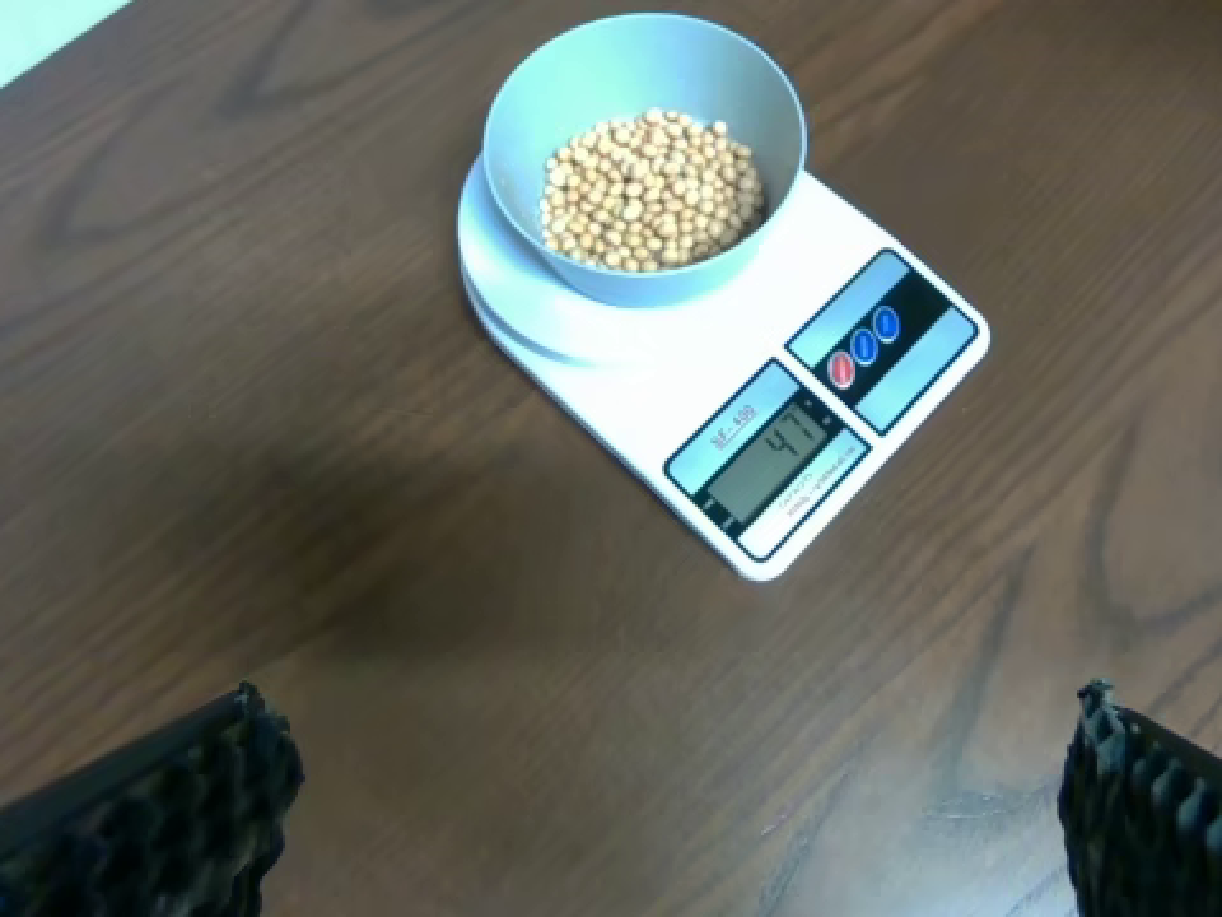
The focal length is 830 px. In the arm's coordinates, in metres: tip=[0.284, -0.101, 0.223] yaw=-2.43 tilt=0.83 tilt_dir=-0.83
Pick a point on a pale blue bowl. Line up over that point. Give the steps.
Pale blue bowl: pixel (625, 62)
Going straight down, the gripper lands at: (701, 771)
Gap right in the image ≈ -0.029 m
Gap up in the image ≈ 0.272 m
Image right, in the arm's axes = (cos(yaw), sin(yaw)) = (cos(-2.43), sin(-2.43)) = (-0.757, -0.653)
Image up, in the arm's axes = (-sin(yaw), cos(yaw)) = (0.653, -0.757)
Move = gap right × image right + gap up × image up = -0.029 × (-0.757, -0.653) + 0.272 × (0.653, -0.757) = (0.200, -0.187) m
Target = tip + move = (0.284, -0.101) + (0.200, -0.187) = (0.484, -0.288) m
Length of the move = √(0.200² + (-0.187)²) = 0.274 m
Lined up to begin with (within 0.02 m)? 0.274 ≥ 0.02, so no
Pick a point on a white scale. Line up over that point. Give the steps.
White scale: pixel (907, 332)
Going straight down, the gripper lands at: (701, 771)
Gap right in the image ≈ 0.088 m
Gap up in the image ≈ 0.175 m
Image right, in the arm's axes = (cos(yaw), sin(yaw)) = (cos(-2.43), sin(-2.43)) = (-0.757, -0.653)
Image up, in the arm's axes = (-sin(yaw), cos(yaw)) = (0.653, -0.757)
Move = gap right × image right + gap up × image up = 0.088 × (-0.757, -0.653) + 0.175 × (0.653, -0.757) = (0.048, -0.190) m
Target = tip + move = (0.284, -0.101) + (0.048, -0.190) = (0.332, -0.291) m
Length of the move = √(0.048² + (-0.190)²) = 0.196 m
Lined up to begin with (within 0.02 m)? 0.196 ≥ 0.02, so no
